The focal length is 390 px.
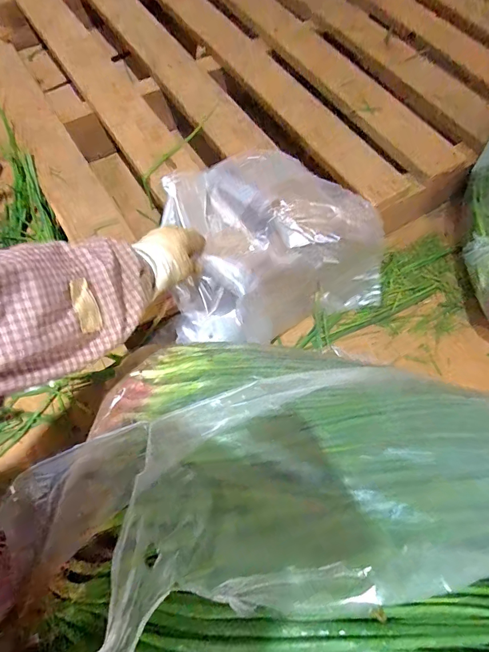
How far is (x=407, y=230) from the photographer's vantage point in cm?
74.8

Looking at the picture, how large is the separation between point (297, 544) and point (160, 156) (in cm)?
61.2

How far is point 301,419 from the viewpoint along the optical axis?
31.1 cm

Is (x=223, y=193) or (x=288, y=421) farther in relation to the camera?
(x=223, y=193)

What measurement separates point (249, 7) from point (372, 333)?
45.64 inches

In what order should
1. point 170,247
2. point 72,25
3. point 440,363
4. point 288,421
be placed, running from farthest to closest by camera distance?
point 72,25, point 440,363, point 170,247, point 288,421

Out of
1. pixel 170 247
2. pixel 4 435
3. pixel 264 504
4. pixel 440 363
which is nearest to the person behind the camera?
pixel 264 504

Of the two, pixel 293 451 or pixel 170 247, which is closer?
pixel 293 451

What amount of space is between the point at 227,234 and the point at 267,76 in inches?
18.00

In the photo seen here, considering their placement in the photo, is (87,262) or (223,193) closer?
(87,262)

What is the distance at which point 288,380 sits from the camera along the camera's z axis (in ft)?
1.130

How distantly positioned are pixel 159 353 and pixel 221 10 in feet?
4.269

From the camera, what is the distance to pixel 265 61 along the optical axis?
815 millimetres

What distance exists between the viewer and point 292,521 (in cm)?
26.3

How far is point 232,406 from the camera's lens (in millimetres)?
325

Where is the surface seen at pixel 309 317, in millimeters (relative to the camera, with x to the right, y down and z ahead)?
(110, -15, 659)

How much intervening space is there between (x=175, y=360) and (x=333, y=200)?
0.351m

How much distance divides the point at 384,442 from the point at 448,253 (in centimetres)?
55.1

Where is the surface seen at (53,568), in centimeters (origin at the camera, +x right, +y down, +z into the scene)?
(-14.6, 18.6, 29.9)

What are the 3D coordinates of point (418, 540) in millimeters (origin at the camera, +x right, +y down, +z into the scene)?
(111, 137, 251)

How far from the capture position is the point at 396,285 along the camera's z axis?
69.0 cm

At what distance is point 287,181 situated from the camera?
0.599 m

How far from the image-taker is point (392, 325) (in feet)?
2.191
